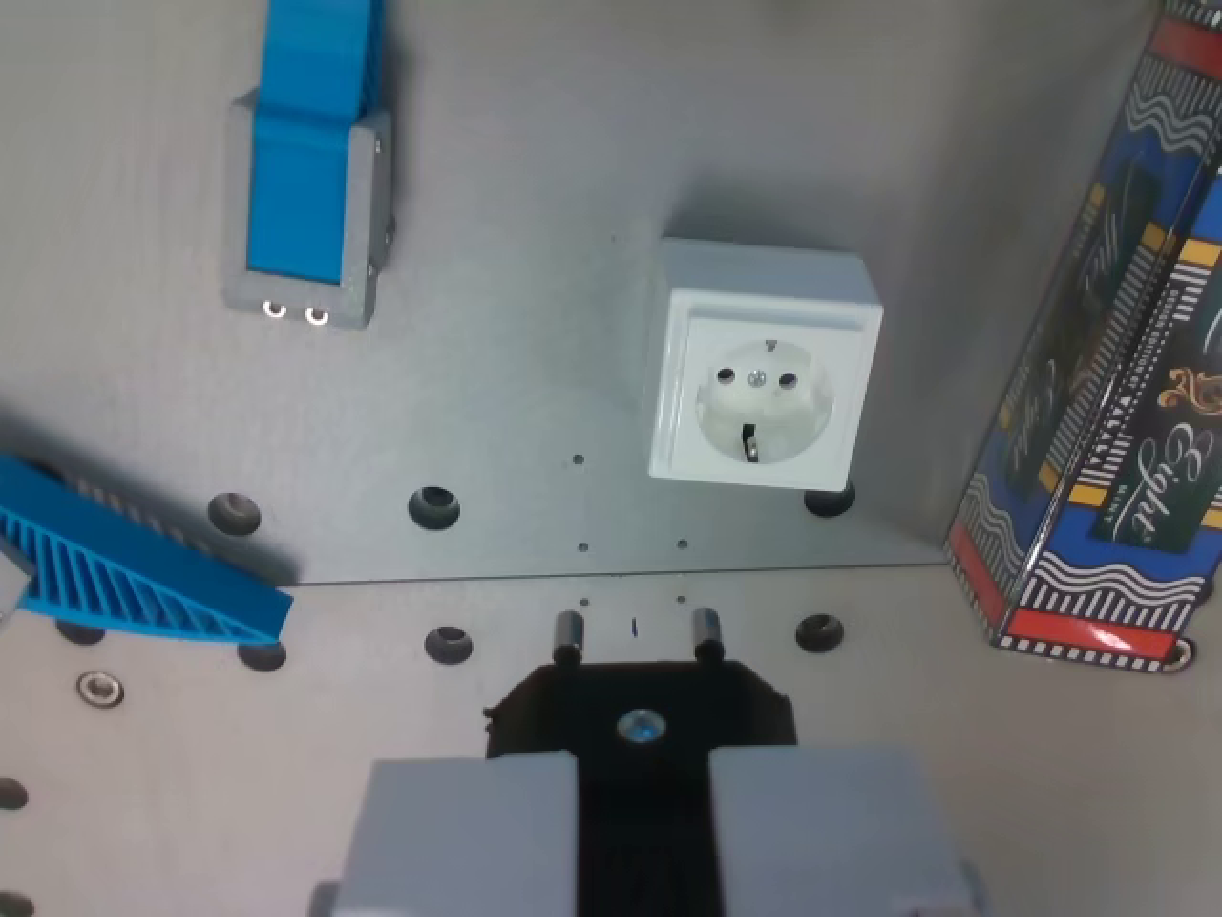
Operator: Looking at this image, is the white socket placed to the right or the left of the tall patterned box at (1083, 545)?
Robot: left
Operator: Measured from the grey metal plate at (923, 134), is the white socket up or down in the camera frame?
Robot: down
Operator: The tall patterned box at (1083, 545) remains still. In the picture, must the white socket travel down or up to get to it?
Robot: down
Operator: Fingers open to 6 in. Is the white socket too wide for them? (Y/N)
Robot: N
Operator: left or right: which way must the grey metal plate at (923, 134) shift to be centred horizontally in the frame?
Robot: left
